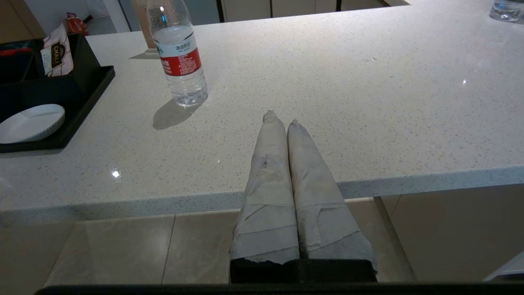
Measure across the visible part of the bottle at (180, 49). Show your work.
Physical size: about 6.1 cm
Opposite edges: (159, 56), (196, 45)
Apparent size = sqrt((196 - 159)^2 + (56 - 45)^2) = 39 px
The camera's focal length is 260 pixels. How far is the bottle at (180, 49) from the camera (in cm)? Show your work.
Depth = focal length * physical size / apparent size = 260 * 6.1 / 39 = 40.7 cm
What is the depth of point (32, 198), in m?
0.346
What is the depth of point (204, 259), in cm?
117.1
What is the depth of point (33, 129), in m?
0.437
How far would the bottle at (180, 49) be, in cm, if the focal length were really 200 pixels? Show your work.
Depth = focal length * physical size / apparent size = 200 * 6.1 / 39 = 31.3 cm
